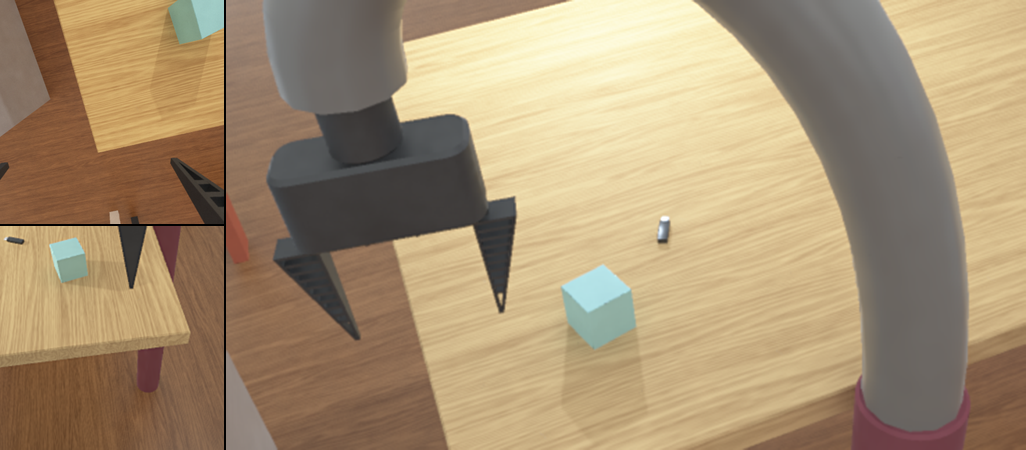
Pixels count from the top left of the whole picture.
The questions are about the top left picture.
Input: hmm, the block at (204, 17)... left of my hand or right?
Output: Right.
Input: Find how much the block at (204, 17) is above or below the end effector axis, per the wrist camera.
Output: 104 millimetres up.
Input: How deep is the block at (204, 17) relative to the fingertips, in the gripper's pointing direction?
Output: Around 94 millimetres.
